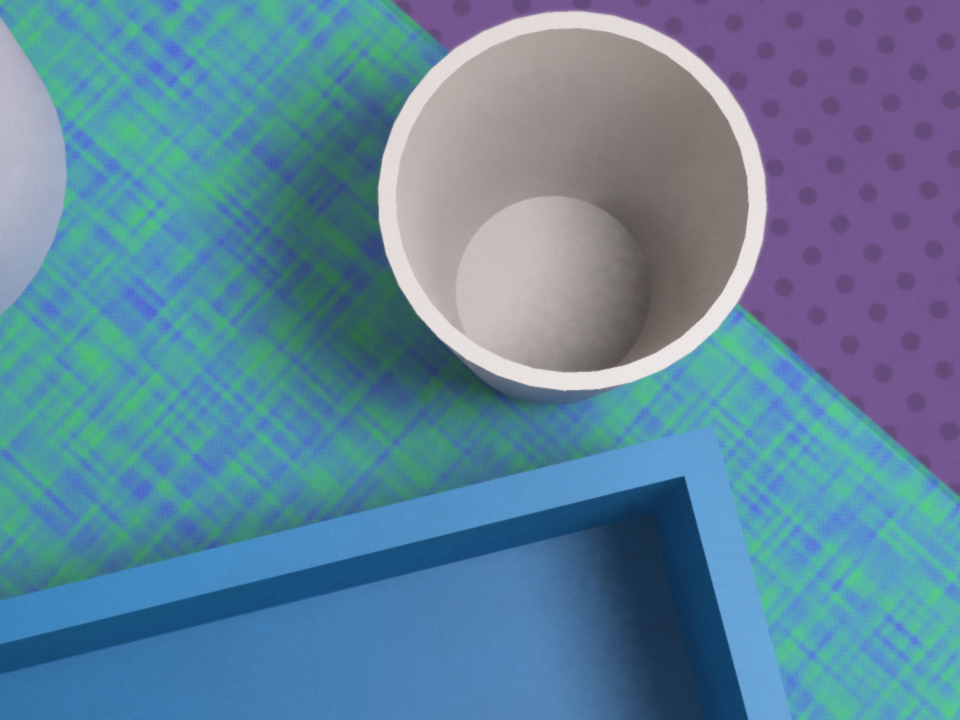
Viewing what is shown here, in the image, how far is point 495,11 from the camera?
126.7 cm

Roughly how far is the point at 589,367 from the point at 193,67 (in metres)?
0.106

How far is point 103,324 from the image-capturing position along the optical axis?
1.543 feet

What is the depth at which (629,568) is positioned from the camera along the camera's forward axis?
46.0 cm

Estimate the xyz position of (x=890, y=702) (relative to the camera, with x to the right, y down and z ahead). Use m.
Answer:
(0.083, 0.070, 0.459)

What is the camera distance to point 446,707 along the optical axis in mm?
455

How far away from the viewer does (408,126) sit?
38.7 centimetres

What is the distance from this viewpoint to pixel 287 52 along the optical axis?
480 mm

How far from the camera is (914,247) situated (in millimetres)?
1247

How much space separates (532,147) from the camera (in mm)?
443

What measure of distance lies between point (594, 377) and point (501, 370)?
1.6 centimetres

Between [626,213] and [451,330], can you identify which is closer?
[451,330]

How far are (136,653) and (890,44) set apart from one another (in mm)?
895

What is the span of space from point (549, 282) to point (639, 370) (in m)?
0.090

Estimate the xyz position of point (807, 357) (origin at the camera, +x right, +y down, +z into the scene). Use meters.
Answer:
(0.179, -0.001, 1.237)

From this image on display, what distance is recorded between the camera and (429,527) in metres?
0.389

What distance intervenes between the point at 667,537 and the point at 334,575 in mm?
68

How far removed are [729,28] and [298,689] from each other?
0.867 m

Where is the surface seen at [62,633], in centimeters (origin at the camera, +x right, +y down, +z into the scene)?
(-7.3, 4.8, 39.5)

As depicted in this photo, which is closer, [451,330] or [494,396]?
[451,330]
